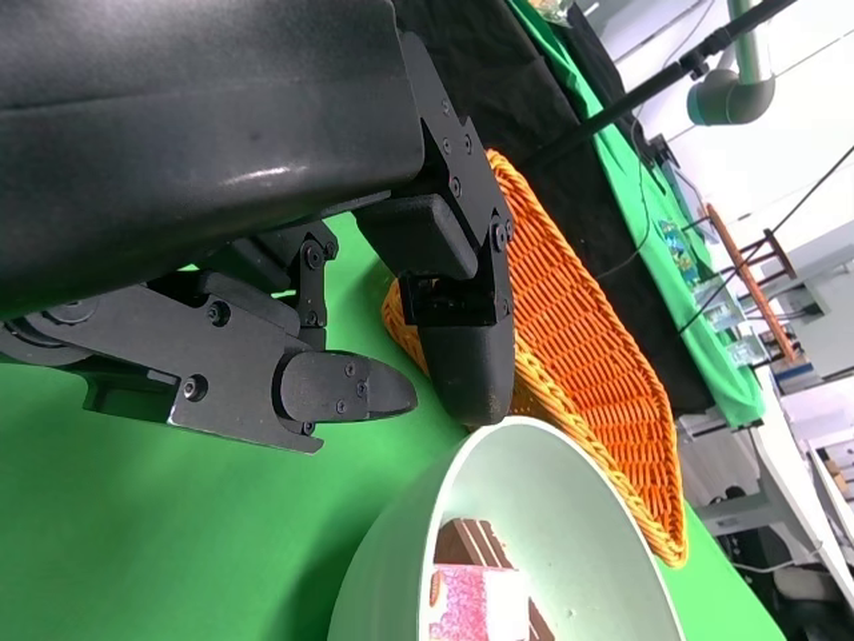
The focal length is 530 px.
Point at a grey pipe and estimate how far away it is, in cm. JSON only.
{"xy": [727, 96], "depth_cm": 122.8}
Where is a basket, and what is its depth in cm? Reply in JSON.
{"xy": [585, 379], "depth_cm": 48.0}
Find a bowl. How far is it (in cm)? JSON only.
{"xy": [517, 474], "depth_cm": 28.6}
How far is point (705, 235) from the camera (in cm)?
131.2
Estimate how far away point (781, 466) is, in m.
1.163
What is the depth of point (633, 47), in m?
1.522
